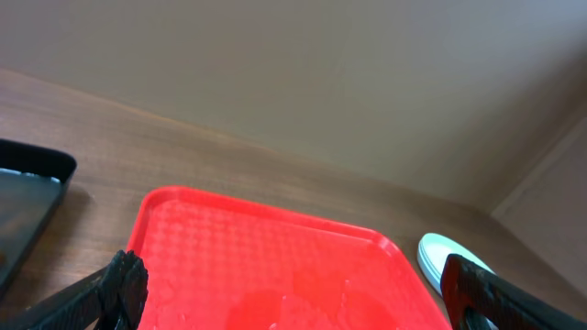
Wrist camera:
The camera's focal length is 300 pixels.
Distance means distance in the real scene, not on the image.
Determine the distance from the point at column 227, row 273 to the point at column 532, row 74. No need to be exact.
I'd say 832 mm.
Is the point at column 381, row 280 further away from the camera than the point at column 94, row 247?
Yep.
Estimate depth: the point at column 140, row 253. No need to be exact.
Roughly 302 mm from the viewpoint.
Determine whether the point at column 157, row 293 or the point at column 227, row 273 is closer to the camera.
Closer: the point at column 157, row 293
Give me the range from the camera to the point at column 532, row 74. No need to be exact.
I'd estimate 716 mm.
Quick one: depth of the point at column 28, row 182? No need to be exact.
I'd estimate 309 mm.
